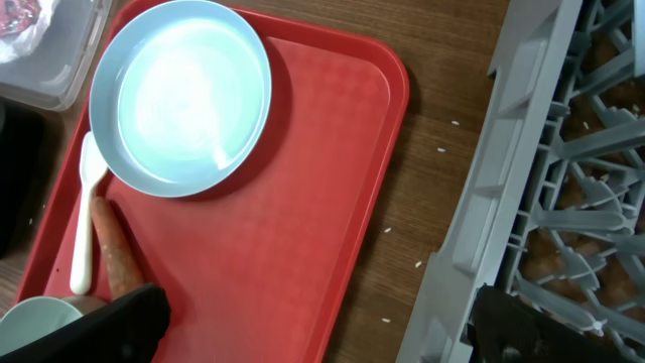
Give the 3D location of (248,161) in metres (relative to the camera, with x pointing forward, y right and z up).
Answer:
(0.301, -0.065, 0.017)

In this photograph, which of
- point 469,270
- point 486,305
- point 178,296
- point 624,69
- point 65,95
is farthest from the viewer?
point 65,95

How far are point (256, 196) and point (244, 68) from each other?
4.73 inches

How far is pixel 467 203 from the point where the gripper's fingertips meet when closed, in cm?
16.2

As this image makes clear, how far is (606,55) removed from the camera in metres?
0.250

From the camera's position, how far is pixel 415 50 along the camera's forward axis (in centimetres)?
28.4

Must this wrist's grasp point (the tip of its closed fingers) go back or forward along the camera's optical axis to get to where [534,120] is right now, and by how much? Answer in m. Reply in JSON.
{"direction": "forward", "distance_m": 0.074}

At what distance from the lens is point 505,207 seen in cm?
16.7

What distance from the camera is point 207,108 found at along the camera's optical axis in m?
0.310

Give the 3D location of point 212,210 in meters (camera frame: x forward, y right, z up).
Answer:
(0.303, -0.099, -0.027)

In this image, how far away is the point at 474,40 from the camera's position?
0.275m

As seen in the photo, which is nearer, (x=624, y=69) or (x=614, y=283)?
(x=624, y=69)

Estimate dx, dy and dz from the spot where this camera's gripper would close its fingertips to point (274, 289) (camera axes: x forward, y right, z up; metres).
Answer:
(0.192, -0.039, -0.061)

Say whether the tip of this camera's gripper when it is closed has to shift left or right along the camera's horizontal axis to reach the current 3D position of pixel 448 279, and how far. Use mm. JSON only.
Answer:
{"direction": "right", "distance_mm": 82}

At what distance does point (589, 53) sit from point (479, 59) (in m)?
0.078

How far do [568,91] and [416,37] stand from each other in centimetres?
12.4

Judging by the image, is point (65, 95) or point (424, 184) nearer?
point (424, 184)

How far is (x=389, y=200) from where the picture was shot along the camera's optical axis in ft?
0.910

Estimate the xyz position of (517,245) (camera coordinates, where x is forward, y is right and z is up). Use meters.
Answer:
(0.241, 0.147, -0.048)

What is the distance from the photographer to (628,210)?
0.231 meters

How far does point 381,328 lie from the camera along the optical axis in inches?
10.63

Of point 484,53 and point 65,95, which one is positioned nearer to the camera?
point 484,53

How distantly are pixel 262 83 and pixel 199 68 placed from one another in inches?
2.74

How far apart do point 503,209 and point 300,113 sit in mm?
185

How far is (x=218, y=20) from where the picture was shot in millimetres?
307

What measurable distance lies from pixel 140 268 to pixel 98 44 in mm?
236

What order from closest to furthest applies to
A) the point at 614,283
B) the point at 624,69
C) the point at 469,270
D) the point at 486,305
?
the point at 486,305 < the point at 469,270 < the point at 624,69 < the point at 614,283
